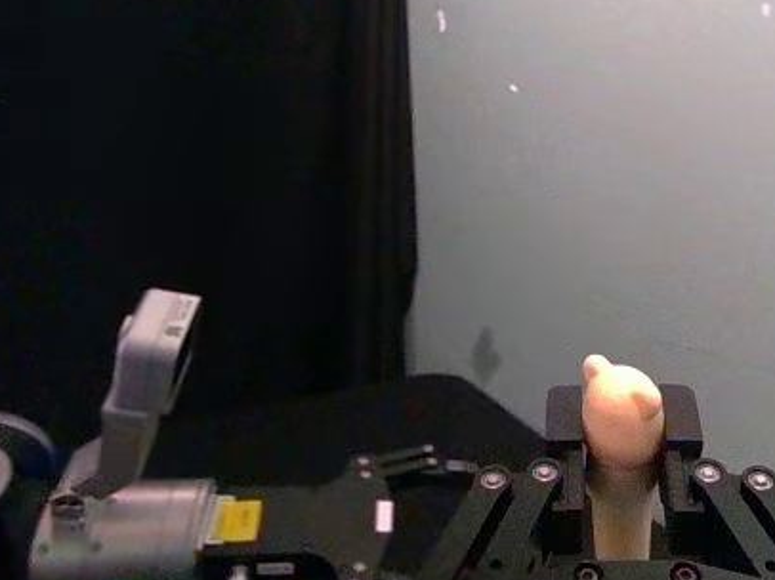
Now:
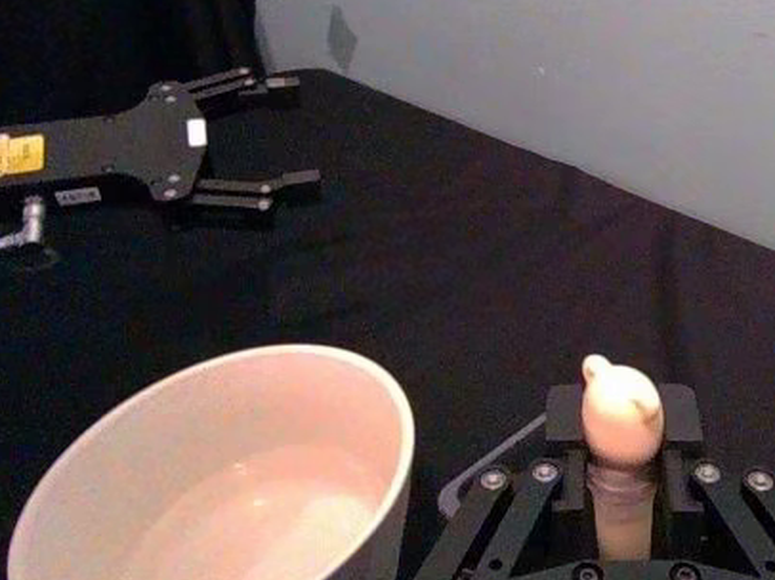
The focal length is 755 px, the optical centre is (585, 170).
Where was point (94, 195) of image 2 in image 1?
[288, 569]
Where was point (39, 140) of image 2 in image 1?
[257, 506]
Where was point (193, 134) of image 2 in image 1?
[381, 518]
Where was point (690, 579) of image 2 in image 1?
on the gripper
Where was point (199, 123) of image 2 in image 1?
[387, 505]
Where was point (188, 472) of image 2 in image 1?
out of view
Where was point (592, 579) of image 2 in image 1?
on the gripper
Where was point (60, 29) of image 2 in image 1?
[246, 308]
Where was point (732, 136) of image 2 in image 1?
out of view
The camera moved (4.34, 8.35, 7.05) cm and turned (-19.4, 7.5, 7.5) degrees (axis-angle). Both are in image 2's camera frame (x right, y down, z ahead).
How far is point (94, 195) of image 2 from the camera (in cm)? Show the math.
Match in image 1: (288, 569)
Lens distortion: small
Corrected for the turn = (288, 569) rotated by (19.4, -7.5, -7.5) degrees = (247, 333)
Shift in x = 247 - 94 = 153 px
Pixels from centre = 247 - 585 = -338 px
Depth = (focal length × move right - pixels from centre × move ahead) / shift = (755 × 4.34 - (-338) × 7.05) / 153 = (3276.7 - (-2382.9)) / 153 = 5659.6 / 153 = 37.0 cm
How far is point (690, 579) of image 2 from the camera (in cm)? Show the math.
Match in image 1: it moves with the camera, so can't triangulate
Estimated depth ≈ 9.8 cm
